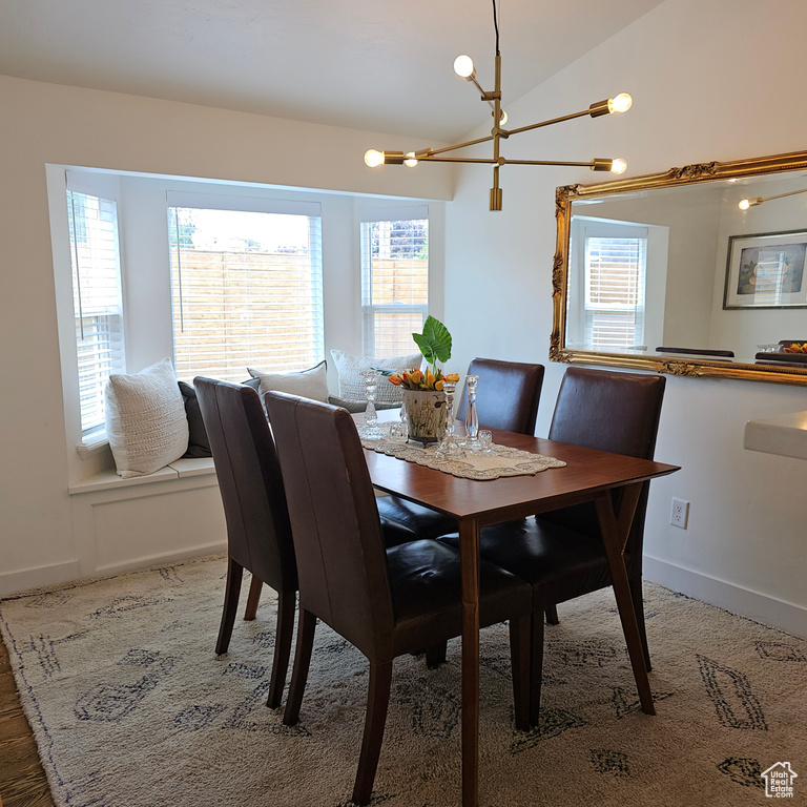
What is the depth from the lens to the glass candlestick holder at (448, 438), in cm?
239.1
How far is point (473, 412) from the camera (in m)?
2.387
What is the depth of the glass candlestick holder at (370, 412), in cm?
274.4
